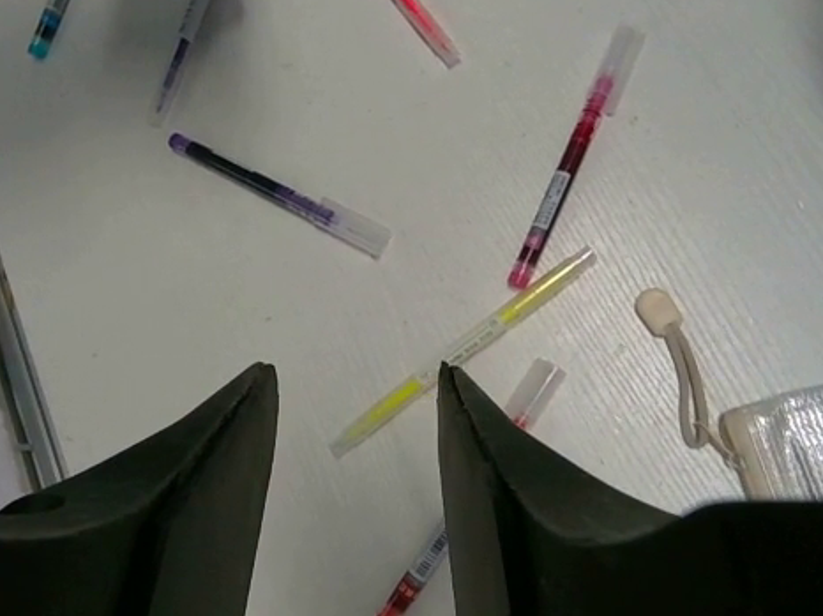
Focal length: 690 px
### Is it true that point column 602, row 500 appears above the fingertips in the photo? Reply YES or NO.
NO.

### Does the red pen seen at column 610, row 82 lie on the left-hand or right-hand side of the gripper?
Right.

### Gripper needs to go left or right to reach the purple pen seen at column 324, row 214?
Left.

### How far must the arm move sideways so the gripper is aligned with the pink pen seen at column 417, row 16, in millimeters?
22mm right.

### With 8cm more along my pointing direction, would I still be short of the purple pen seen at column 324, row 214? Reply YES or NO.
YES.

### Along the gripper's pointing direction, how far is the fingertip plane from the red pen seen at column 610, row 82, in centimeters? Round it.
22cm.

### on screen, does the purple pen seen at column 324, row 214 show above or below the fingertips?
Above.

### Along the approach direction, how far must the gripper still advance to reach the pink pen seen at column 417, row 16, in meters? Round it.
0.27m.

